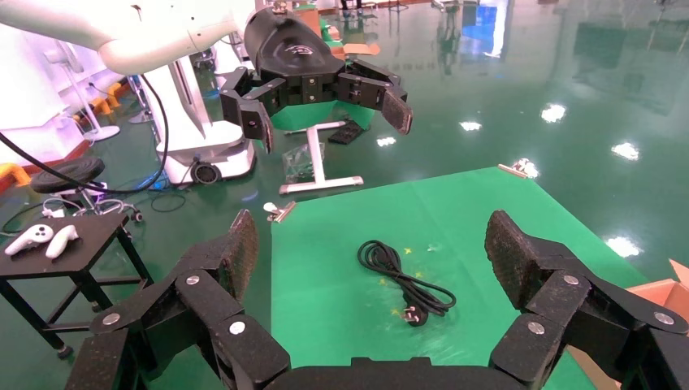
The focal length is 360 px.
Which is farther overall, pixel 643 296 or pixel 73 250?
pixel 73 250

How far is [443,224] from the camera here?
0.723m

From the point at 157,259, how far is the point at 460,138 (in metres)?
2.036

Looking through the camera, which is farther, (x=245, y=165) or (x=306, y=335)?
(x=245, y=165)

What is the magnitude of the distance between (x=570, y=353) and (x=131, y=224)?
2315mm

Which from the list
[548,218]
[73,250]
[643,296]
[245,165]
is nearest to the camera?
[643,296]

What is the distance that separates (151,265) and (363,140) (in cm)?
170.5

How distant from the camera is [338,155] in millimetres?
2622

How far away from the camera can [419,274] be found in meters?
0.613

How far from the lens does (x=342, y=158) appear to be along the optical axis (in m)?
2.589

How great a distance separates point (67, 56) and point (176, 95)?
211.7cm

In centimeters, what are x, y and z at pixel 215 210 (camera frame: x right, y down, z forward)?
(-82.4, 7.4, 222.2)

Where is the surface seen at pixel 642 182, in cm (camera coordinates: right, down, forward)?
(157.9, -8.9, 187.5)

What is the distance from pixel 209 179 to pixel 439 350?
7.379ft

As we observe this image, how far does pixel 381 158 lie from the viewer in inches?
98.53

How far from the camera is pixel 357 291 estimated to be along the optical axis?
59.3 cm

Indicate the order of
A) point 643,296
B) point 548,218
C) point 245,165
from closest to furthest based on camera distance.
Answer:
point 643,296 < point 548,218 < point 245,165

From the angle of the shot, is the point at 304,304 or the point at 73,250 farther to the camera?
the point at 73,250

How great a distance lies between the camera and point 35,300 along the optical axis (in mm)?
1699

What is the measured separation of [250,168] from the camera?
2.606 meters

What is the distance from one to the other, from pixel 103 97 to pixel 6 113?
128.3 cm

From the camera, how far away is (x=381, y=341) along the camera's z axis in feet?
1.676

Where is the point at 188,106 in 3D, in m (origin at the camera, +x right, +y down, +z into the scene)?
(-1.019, -0.592, 2.263)
